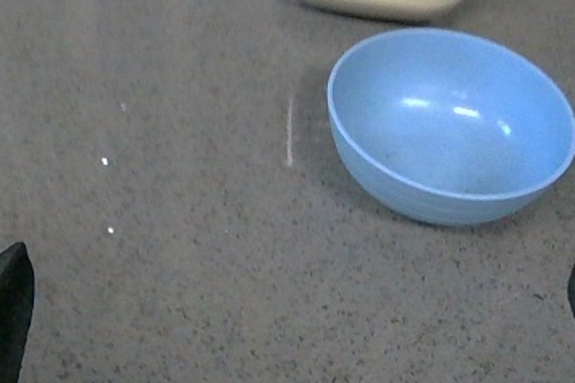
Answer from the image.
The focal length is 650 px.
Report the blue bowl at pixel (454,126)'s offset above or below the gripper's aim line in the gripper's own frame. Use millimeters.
Move the gripper 130mm down.

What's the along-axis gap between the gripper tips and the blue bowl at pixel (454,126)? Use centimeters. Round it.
27cm ahead.

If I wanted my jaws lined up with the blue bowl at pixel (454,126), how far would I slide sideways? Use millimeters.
That's 130mm right.

